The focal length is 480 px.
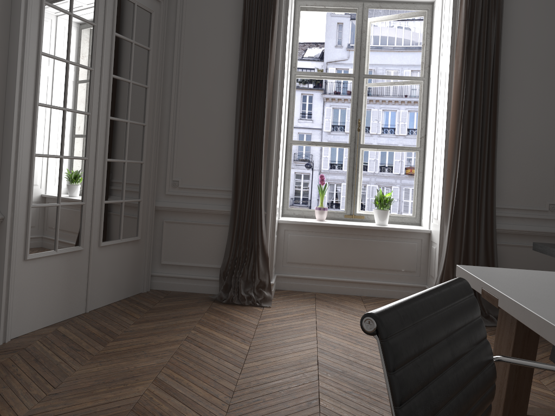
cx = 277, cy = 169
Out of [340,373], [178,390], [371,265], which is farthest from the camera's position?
[371,265]

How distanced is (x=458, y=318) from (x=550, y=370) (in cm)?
26

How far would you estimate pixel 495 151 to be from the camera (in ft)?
13.6

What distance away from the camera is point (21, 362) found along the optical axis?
2697mm

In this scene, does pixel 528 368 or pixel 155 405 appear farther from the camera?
pixel 155 405

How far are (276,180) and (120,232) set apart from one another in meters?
1.43

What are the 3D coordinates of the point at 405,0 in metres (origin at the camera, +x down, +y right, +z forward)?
(-1.75, 1.33, 4.98)

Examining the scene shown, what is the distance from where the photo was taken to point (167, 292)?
436 cm

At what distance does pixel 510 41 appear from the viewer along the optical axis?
428 centimetres

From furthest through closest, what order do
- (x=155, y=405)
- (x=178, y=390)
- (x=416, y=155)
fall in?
(x=416, y=155) > (x=178, y=390) > (x=155, y=405)

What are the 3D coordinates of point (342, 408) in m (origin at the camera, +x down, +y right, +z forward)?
(1.19, 0.32, 2.38)

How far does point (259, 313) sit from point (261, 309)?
115 millimetres

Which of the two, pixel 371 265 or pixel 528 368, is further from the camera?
pixel 371 265

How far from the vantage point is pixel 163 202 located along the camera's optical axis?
4459 mm

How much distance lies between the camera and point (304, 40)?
7.93 m

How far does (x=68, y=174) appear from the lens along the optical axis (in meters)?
3.41

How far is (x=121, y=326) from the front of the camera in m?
3.39

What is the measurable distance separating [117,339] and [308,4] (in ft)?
12.2

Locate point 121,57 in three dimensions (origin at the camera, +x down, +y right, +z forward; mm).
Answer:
(-902, -1265, 3876)

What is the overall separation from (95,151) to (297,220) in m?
2.05

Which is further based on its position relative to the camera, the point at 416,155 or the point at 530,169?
the point at 416,155

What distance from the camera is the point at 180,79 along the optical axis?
4478 millimetres

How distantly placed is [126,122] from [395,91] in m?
5.07
